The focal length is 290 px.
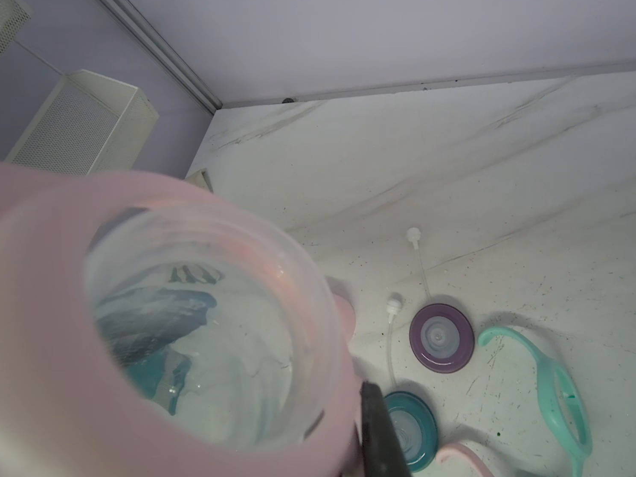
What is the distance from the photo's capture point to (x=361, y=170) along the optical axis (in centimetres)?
44.9

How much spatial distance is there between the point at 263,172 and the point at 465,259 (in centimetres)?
38.1

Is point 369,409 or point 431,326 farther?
point 431,326

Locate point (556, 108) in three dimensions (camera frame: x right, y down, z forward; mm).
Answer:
(309, -157, 341)

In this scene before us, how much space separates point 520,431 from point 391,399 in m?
0.122

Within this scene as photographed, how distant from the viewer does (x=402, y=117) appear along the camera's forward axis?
17.68 inches

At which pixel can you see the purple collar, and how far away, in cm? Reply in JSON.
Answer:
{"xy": [442, 338], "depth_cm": 29.5}

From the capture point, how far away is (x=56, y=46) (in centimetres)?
50.7

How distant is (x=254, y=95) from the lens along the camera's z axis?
0.672m

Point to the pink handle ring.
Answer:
(0, 298)

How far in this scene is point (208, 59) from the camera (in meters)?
0.620

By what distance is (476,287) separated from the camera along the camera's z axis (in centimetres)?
31.5

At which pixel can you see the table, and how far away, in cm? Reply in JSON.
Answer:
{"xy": [518, 165], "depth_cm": 33.9}

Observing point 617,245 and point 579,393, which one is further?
point 617,245

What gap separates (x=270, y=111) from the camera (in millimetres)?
612

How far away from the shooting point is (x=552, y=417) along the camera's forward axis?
205 mm

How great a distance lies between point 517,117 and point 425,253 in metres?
0.213

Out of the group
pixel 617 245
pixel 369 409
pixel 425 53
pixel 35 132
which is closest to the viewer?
pixel 369 409

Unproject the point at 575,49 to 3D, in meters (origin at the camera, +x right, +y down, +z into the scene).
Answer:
(0.346, -0.236, 0.349)

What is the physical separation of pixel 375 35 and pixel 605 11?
287mm
